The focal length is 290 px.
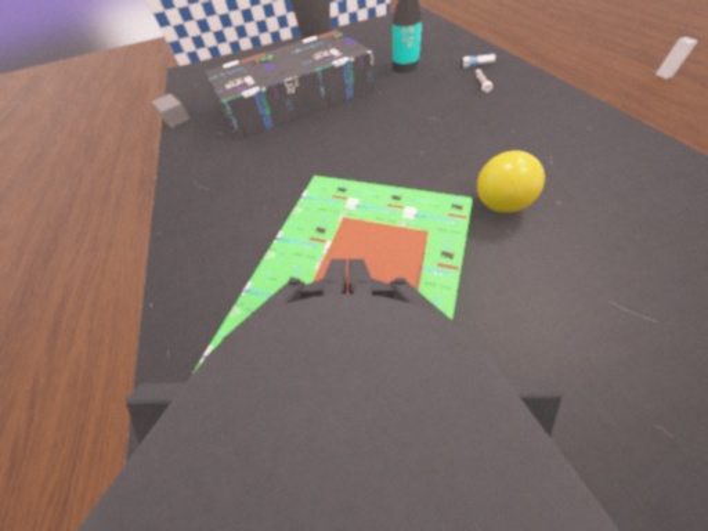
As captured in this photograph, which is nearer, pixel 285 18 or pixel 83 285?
pixel 285 18

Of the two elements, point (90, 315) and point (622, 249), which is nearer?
point (622, 249)

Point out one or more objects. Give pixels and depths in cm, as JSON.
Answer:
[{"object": "bolt", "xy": [484, 85], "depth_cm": 42.9}, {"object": "battery", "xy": [477, 61], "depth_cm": 47.6}, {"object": "bottle", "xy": [407, 35], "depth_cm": 45.6}, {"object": "cup", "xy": [311, 17], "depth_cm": 53.2}, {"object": "box", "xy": [292, 82], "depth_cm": 40.8}, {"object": "block", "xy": [170, 111], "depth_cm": 45.8}]

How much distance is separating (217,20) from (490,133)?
2.644 ft

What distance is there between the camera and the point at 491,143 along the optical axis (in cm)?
36.4

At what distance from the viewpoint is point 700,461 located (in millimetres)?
170

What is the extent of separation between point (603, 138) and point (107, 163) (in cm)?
268.1

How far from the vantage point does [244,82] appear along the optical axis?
413 mm

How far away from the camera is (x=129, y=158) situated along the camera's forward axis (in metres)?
2.025

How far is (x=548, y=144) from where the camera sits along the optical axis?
13.81 inches

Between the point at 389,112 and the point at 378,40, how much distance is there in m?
0.290

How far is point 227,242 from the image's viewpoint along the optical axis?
0.312 metres

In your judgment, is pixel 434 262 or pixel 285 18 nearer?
pixel 434 262

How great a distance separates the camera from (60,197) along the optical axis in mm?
1842

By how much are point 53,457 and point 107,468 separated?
0.216 m

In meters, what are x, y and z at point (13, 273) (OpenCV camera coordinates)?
(-1.767, 0.039, 1.493)

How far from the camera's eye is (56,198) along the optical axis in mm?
1838

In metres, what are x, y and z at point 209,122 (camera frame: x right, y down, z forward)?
(-0.236, -0.234, 0.471)
